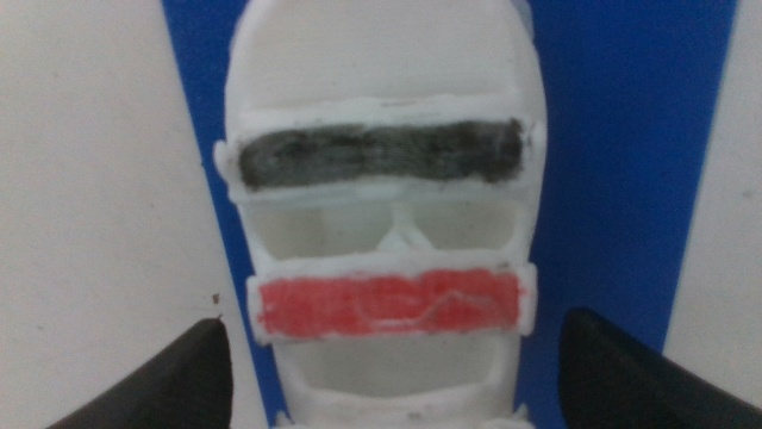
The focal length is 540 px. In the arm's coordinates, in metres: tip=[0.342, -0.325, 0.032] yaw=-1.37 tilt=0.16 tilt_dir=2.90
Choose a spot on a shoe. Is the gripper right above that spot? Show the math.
Shoe: pixel (381, 155)
Going straight down, the gripper lands at: (405, 288)
Offset right in the image: about -0.002 m
Offset up in the image: about 0.050 m
Image right, in the arm's axes = (cos(yaw), sin(yaw)) = (cos(-1.37), sin(-1.37)) = (0.199, -0.980)
Image up, in the arm's axes = (-sin(yaw), cos(yaw)) = (0.980, 0.199)
Move = offset right * image right + offset up * image up = -0.002 * (0.199, -0.980) + 0.050 * (0.980, 0.199) = (0.049, 0.012) m
Target = tip + move = (0.342, -0.325) + (0.049, 0.012) = (0.391, -0.313) m
Length of the move = sqrt(0.049^2 + 0.012^2) = 0.050 m
Lined up (within 0.02 m)? 0.050 >= 0.02, so no
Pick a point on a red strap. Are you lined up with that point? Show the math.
Red strap: pixel (393, 322)
Going straight down, the gripper lands at: (405, 288)
Offset right in the image: about -0.001 m
Offset up in the image: about 0.024 m, after correcting for the viewing angle (in raw pixels, the point is below the landing spot)
Image right, in the arm's axes = (cos(yaw), sin(yaw)) = (cos(-1.37), sin(-1.37)) = (0.199, -0.980)
Image up, in the arm's axes = (-sin(yaw), cos(yaw)) = (0.980, 0.199)
Move = offset right * image right + offset up * image up = -0.001 * (0.199, -0.980) + 0.024 * (0.980, 0.199) = (0.023, 0.006) m
Target = tip + move = (0.342, -0.325) + (0.023, 0.006) = (0.365, -0.319) m
Length of the move = sqrt(0.023^2 + 0.006^2) = 0.024 m
Lined up (within 0.02 m)? 0.024 >= 0.02, so no
